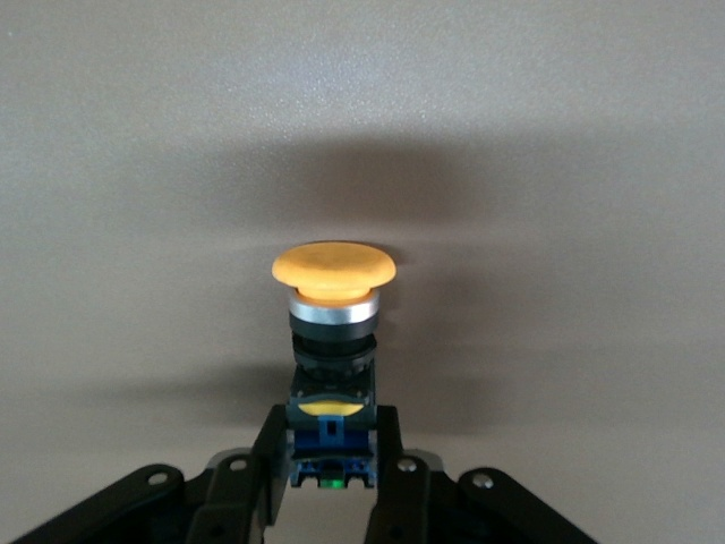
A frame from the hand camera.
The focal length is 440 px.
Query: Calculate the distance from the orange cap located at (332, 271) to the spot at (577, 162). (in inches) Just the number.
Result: 3.6
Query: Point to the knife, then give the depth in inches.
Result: Not in this picture.
